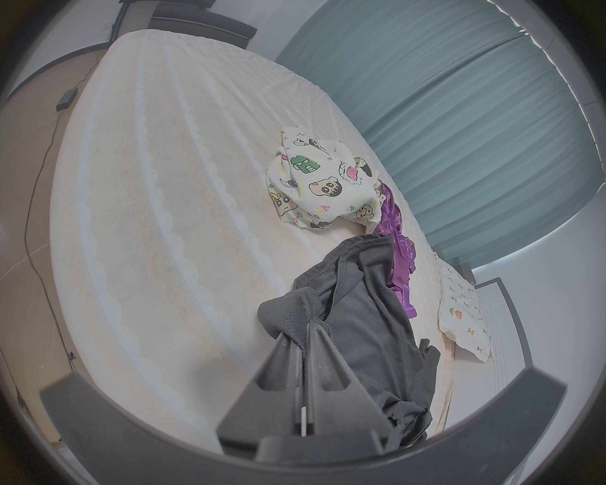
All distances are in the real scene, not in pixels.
The direct distance between the point at (334, 329) and the point at (298, 151) works out to 11.5 inches.
The point at (357, 223) and the point at (261, 174) sit about 9.4 inches from each other.
The segment joining the point at (314, 140) and the point at (221, 243) has a length of 11.4 inches.
